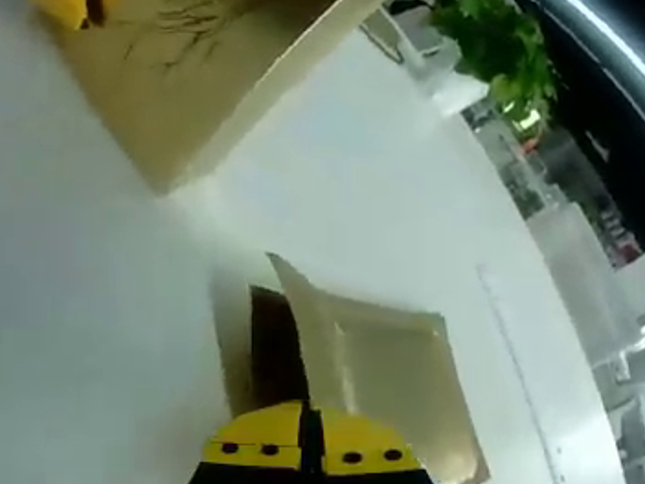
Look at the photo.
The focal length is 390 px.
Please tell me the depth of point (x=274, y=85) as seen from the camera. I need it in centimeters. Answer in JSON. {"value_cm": 12.8}
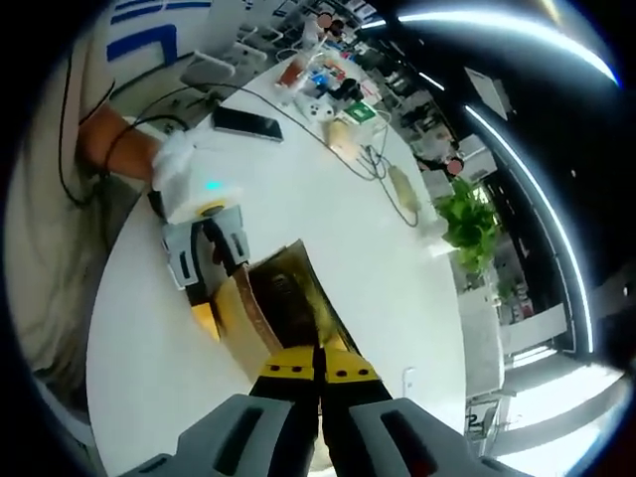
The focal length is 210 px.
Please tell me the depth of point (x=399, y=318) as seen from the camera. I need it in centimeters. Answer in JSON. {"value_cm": 47.3}
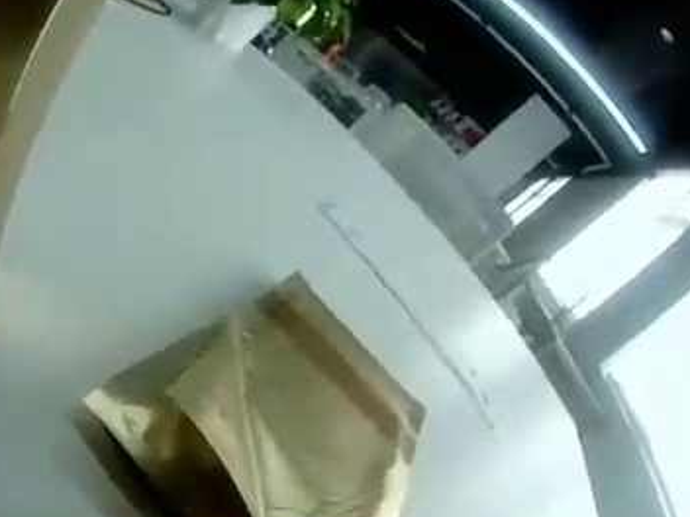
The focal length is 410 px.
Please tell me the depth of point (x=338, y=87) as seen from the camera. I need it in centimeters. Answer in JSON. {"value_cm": 334.5}
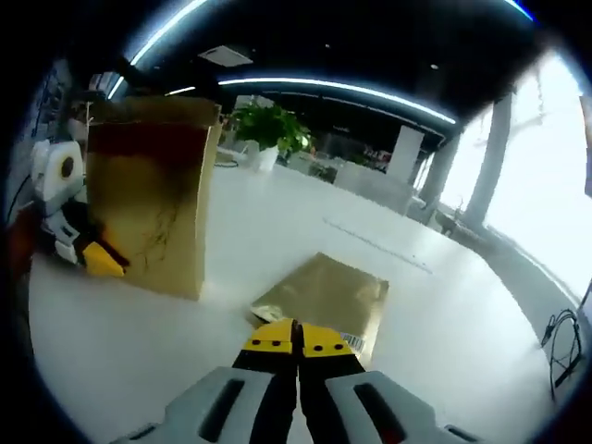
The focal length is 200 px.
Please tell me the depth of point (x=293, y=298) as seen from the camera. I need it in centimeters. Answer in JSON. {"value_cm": 18.8}
